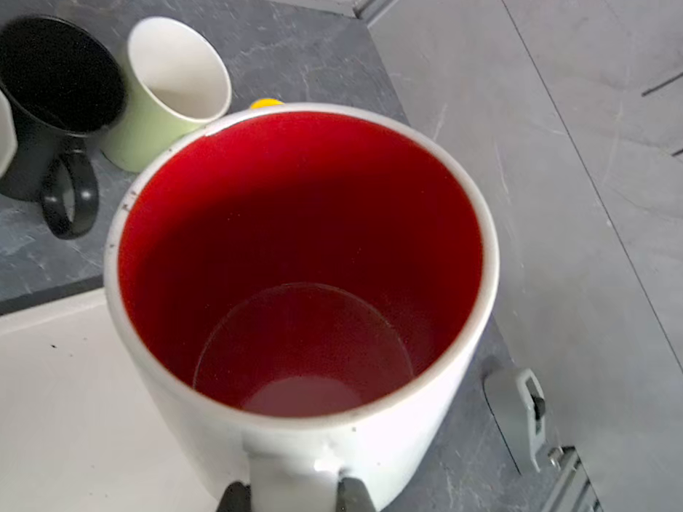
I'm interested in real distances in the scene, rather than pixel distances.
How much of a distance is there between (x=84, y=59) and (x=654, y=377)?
2.484 ft

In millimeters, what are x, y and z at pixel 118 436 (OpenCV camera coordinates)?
(-157, 117, 332)

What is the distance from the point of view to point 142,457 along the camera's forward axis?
0.340m

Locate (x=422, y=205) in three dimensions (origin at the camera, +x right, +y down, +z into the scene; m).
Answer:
(0.021, -0.013, 0.133)

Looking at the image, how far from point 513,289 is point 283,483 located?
0.755 m

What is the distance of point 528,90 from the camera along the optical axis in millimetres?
720

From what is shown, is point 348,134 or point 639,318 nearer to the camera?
point 348,134

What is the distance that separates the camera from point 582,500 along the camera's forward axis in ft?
2.458

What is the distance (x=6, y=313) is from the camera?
0.308 metres

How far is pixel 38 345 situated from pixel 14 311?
0.089 feet

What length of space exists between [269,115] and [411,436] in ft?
0.273

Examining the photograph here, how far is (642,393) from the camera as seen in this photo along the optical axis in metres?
0.714

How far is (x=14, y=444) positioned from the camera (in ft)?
0.945

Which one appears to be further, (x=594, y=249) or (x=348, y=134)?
(x=594, y=249)

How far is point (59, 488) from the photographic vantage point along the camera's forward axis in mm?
299

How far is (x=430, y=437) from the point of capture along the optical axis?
11.5cm

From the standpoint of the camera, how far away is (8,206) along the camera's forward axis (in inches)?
12.88

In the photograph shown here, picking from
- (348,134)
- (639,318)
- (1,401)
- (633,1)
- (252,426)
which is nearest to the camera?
(252,426)

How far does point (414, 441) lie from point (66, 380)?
11.67 inches

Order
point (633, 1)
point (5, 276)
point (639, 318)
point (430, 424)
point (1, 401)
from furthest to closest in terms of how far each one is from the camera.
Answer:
point (639, 318)
point (633, 1)
point (5, 276)
point (1, 401)
point (430, 424)

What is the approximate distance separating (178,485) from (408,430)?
1.017 ft

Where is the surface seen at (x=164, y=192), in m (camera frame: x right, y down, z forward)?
(-0.046, -0.015, 0.121)

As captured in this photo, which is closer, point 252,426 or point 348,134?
point 252,426
